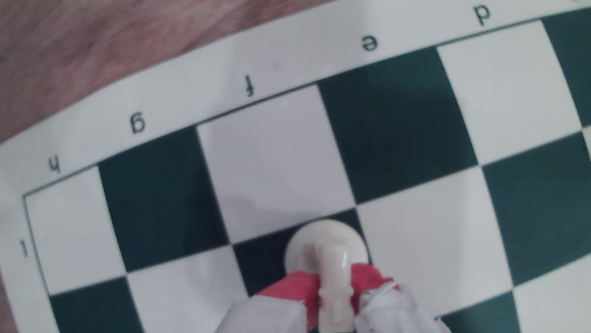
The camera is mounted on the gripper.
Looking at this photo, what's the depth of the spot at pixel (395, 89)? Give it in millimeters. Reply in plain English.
The camera is separated from the spot at pixel (395, 89) by 135 millimeters.
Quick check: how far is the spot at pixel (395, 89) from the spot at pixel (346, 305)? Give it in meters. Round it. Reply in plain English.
The distance separating the spot at pixel (395, 89) and the spot at pixel (346, 305) is roughly 0.06 meters.
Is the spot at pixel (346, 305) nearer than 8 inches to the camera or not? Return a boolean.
True
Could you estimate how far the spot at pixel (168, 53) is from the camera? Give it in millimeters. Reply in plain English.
Along the camera's viewing axis, the spot at pixel (168, 53) is 148 millimeters out.
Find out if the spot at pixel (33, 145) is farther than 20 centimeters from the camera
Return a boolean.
False
